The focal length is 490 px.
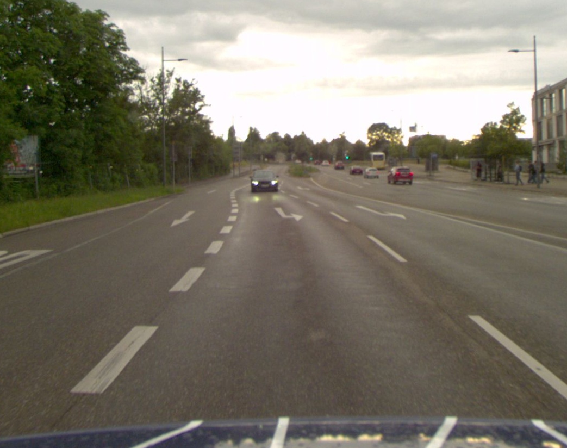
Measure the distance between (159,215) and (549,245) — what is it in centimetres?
1359

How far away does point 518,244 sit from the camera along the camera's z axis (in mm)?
10387

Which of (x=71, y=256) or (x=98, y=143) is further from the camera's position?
(x=98, y=143)

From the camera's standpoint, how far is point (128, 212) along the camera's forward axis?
817 inches

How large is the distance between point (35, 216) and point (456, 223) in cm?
1287

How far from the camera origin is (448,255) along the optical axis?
906 cm

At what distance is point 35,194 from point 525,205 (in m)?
23.9

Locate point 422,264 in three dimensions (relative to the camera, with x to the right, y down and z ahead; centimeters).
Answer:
(226, 63, 821)

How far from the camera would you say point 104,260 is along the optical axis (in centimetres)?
971

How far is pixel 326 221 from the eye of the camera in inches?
575

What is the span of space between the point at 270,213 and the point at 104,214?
7.04m

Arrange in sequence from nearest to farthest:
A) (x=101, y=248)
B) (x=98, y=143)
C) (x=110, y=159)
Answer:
(x=101, y=248) → (x=98, y=143) → (x=110, y=159)

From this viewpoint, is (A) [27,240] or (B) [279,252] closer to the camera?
(B) [279,252]

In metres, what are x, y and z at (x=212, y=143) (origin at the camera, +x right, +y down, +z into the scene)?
(-9.72, -11.07, 66.85)

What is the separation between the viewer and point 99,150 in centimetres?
3275

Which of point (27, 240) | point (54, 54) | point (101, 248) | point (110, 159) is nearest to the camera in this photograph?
point (101, 248)

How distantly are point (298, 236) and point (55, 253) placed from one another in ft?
17.9

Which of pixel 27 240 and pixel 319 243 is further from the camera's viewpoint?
pixel 27 240

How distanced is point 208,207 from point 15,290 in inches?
544

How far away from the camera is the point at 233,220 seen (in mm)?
16110

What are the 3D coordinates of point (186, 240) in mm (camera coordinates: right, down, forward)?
(-2388, 349, 12179)

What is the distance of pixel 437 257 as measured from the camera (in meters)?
8.92

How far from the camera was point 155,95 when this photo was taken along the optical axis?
186 feet
